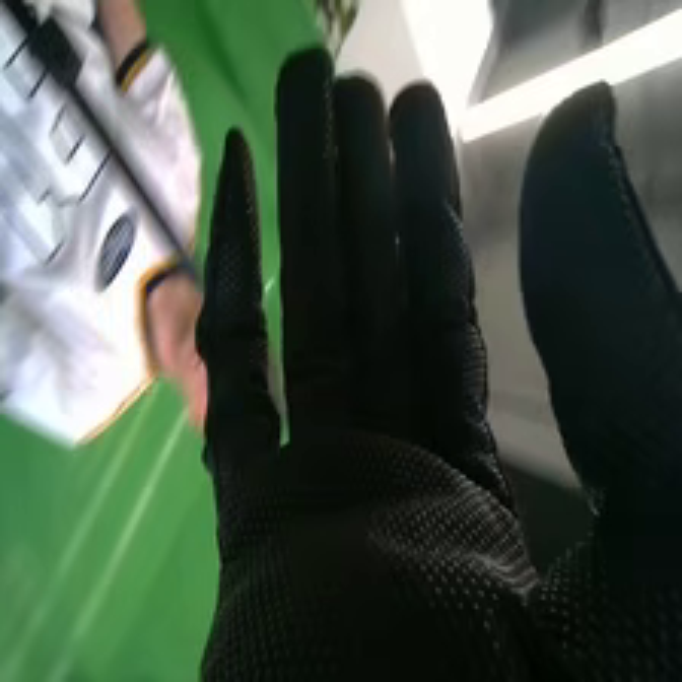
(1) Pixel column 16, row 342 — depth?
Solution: ~60.3 centimetres
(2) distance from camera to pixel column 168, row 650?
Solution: ~120.4 centimetres
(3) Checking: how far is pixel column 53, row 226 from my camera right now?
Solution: ~58.0 centimetres
